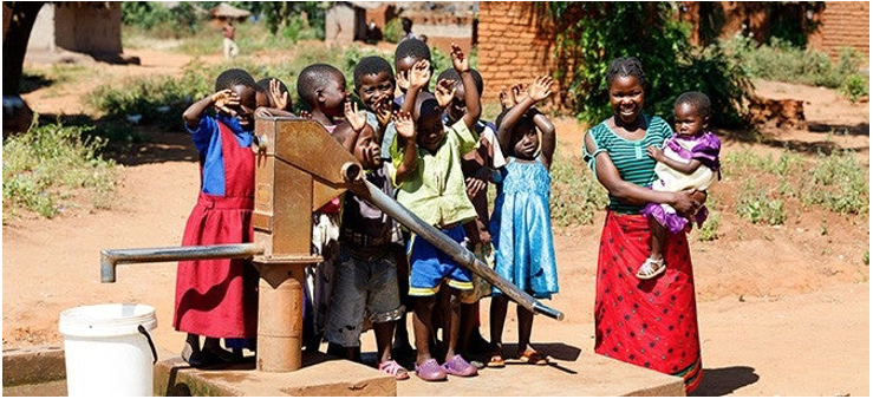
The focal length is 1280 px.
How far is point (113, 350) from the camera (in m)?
3.879
